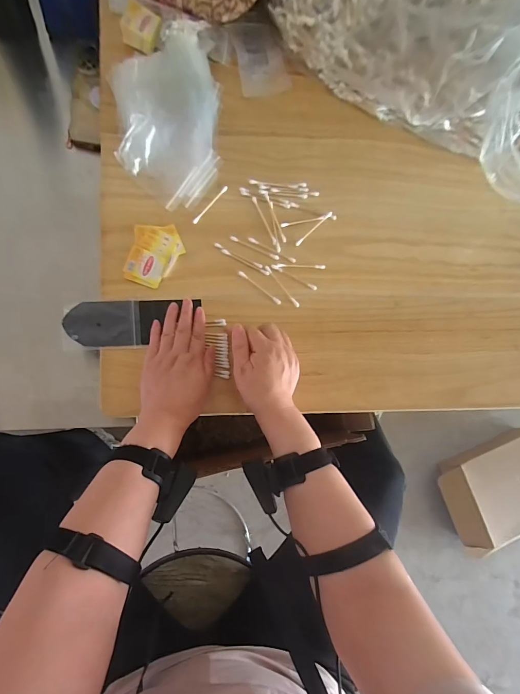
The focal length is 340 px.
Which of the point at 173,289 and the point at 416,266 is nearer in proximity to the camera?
the point at 173,289

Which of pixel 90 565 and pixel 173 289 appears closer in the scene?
pixel 90 565

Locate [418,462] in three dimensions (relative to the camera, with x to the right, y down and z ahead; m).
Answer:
(0.484, 0.383, 1.057)

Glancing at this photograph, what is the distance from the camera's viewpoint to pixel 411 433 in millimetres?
1101

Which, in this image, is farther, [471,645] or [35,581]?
[471,645]

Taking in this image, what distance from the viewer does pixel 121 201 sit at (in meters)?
0.487

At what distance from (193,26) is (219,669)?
0.803 meters

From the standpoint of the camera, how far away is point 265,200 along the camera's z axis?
21.30 inches

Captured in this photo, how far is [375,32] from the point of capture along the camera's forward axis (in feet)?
1.935

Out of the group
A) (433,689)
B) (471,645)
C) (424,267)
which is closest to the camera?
(433,689)

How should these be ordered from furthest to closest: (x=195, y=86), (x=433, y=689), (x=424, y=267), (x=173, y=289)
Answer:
(x=424, y=267) → (x=195, y=86) → (x=173, y=289) → (x=433, y=689)

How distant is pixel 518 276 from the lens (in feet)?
2.009

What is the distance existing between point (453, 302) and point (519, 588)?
3.441 feet

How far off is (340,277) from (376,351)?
0.123 m

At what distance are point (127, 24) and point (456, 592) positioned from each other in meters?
1.462

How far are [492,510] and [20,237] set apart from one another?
1.271 meters

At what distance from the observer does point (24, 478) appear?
1.389 feet

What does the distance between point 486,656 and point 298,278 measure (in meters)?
1.231

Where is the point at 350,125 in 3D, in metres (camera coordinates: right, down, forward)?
(0.127, -0.316, 0.609)

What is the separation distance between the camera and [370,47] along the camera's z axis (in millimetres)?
601

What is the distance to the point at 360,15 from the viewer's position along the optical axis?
57.5 centimetres

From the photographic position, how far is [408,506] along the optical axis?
1.000 m

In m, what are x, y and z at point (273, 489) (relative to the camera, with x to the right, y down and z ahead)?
(0.013, 0.179, 0.387)
